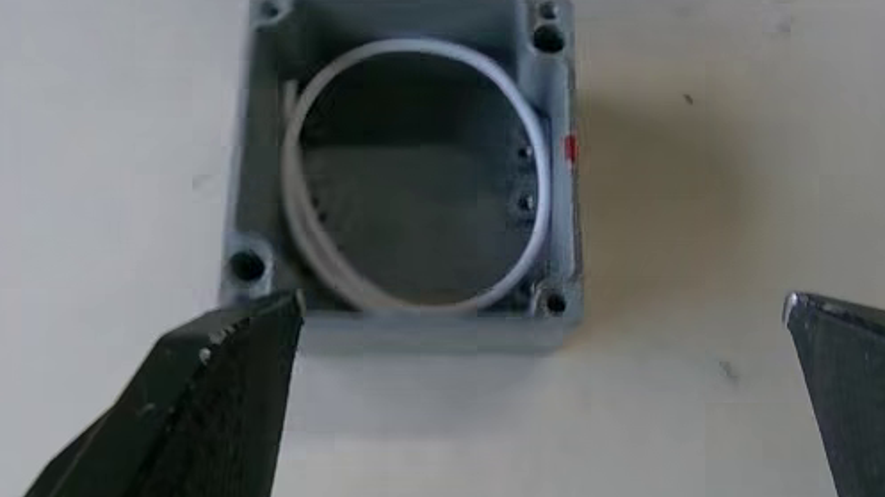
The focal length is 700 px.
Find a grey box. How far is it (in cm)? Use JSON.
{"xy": [419, 170], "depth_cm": 17.7}
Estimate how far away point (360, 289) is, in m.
0.159
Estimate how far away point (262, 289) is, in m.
0.138
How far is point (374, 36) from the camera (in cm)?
16.8
